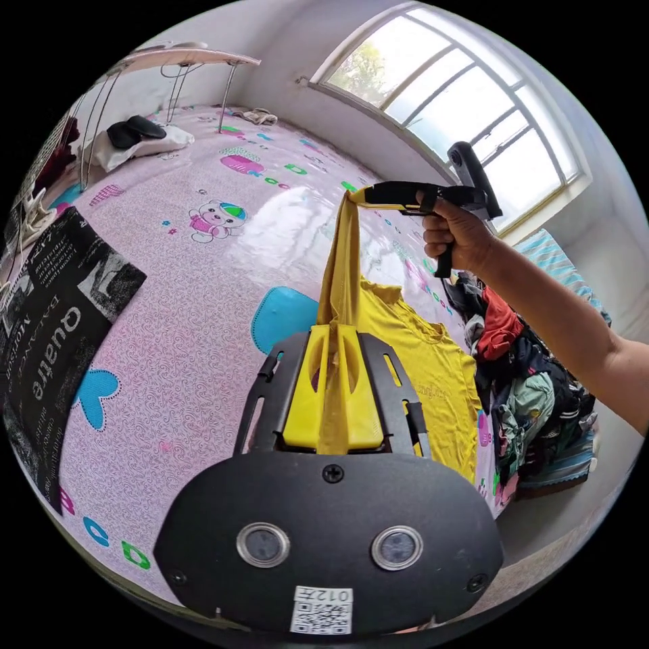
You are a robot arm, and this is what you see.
### The point at [445, 304] or the point at [255, 241]: which one is nearer the camera?
the point at [255, 241]

### The point at [395, 325] or the point at [188, 231]: which one is nearer the camera?
the point at [188, 231]

### The point at [193, 357] or the point at [279, 211]: which one is nearer the camera?
the point at [193, 357]

### Distance between the point at [255, 241] and the point at [188, 231] please
[metres] Round it.
0.12 metres

### Can you estimate how far the point at [279, 211] is from the point at [445, 304], in metres? Round it.
0.65 metres

### If I'm looking through this camera, how far away is the point at [458, 431], in metres? Round it.
0.37 metres

